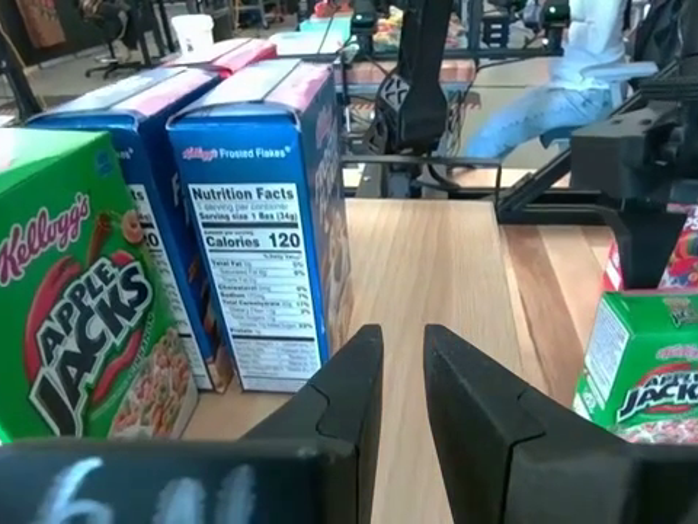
(1) Camera distance of the surface at <519, 258>? No need to be exact. Tell me briefly.
Solution: Its depth is about 545 mm.
(2) Of the surface at <570, 418> and the surface at <521, 82>, is the latter farther from the camera?
Solution: Yes
(3) Using depth, how far is the surface at <668, 168> from the surface at <10, 137>? No need to be exact. Tell me briefly.
Solution: Approximately 275 mm.
(4) From the camera's viewpoint, is the surface at <518, 386> closer in than the surface at <10, 137>?
Solution: Yes
(5) Please report the distance between the lens and the surface at <80, 125>. No need to be exact. Tell me briefly.
Solution: Close to 147 mm.
(6) What distance separates the surface at <668, 168> from the camera? No need to be exact. Tell me briefly.
Solution: About 232 mm from the camera.
(7) What's the as-the-crow-flies distance from the surface at <521, 82> to the surface at <80, 125>? No need to be exact. Tell me briefly.
Solution: Estimated: 1881 mm.
(8) In the actual world, the surface at <518, 386> is how far from the surface at <570, 418>? No need to be exact. Tell me briefly.
Solution: Just about 11 mm.
